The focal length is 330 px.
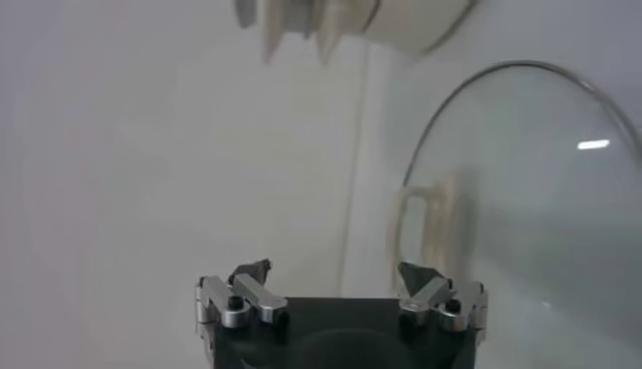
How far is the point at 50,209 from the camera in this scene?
622mm

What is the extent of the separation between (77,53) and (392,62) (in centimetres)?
58.7

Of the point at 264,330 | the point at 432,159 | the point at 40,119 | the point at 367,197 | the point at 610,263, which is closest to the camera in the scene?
the point at 264,330

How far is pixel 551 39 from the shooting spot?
0.693 ft

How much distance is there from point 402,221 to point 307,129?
321mm

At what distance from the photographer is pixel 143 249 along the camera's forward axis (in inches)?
25.13

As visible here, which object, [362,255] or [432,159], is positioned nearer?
[432,159]

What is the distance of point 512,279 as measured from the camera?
231 mm

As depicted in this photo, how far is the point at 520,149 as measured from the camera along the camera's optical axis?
231 millimetres

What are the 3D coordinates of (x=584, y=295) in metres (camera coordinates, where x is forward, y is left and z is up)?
(0.181, -0.145, -0.061)

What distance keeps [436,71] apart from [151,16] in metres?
0.581

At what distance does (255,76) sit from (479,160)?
504 mm

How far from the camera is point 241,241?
0.651 metres

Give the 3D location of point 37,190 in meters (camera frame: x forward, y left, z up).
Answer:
(0.619, 0.540, -0.008)

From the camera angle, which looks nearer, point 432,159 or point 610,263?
point 610,263

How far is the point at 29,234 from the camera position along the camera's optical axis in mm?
616

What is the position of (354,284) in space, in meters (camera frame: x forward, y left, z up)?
(0.587, -0.057, -0.175)

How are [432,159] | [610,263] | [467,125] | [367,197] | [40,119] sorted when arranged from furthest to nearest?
[40,119] > [367,197] > [432,159] > [467,125] > [610,263]

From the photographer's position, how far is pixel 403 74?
42.9 centimetres

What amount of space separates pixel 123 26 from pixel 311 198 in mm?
493

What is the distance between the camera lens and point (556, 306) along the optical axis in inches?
7.73

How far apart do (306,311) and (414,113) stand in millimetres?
303

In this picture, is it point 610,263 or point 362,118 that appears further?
point 362,118
